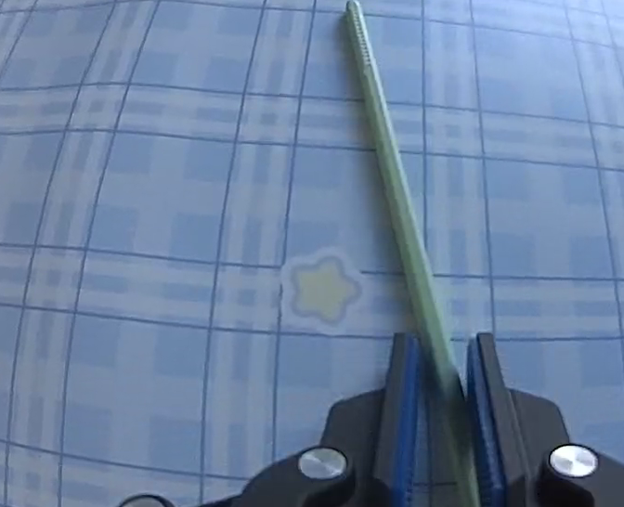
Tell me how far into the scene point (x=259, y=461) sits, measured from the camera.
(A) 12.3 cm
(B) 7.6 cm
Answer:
A
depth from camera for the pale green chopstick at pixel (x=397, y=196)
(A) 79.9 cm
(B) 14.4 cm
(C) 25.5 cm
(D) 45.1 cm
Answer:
B
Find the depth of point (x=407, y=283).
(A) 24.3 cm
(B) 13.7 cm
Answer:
B
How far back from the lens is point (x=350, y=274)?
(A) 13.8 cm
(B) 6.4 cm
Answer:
A
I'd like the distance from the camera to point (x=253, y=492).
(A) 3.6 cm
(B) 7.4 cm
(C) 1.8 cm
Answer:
B
